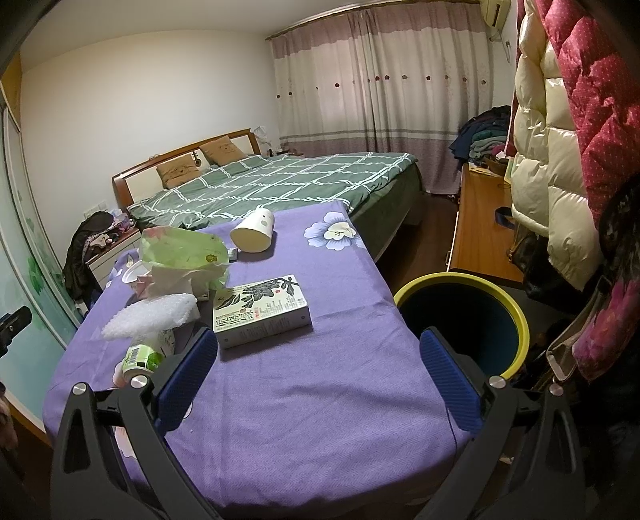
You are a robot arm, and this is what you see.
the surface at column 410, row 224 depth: 85.3 in.
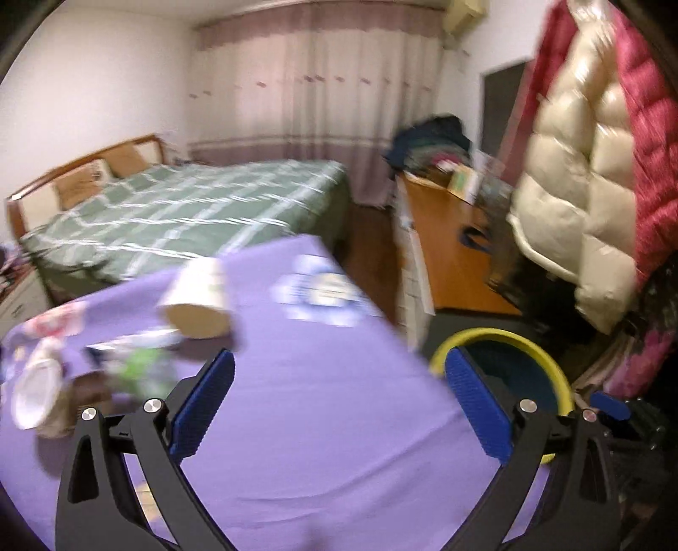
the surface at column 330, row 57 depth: 79.9 in.
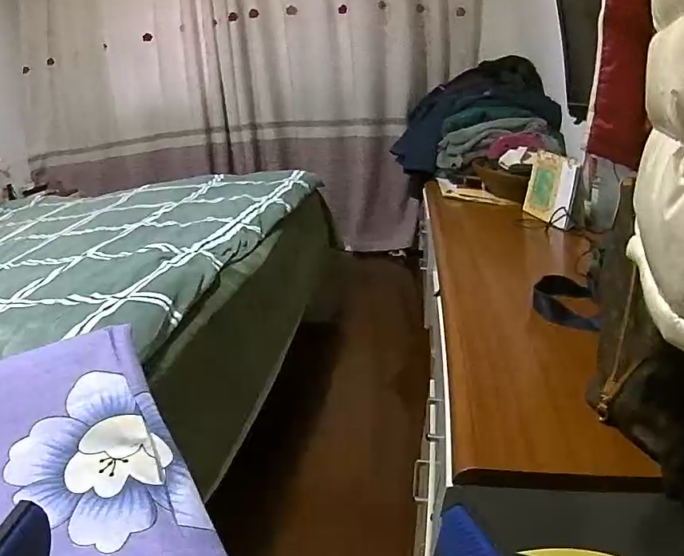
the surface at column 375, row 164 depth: 106.7 in.
